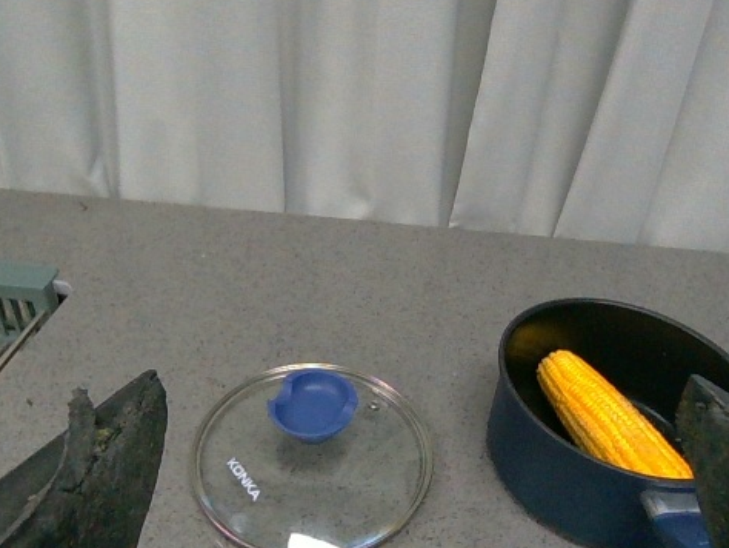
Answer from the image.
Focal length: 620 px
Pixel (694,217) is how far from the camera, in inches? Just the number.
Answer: 28.0
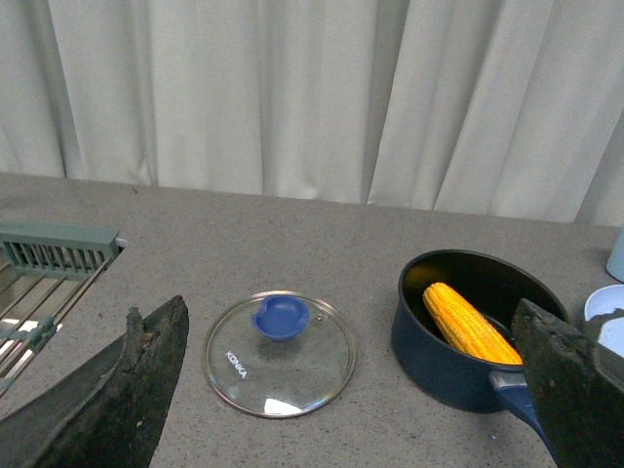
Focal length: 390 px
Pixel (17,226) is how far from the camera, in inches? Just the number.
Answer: 23.6
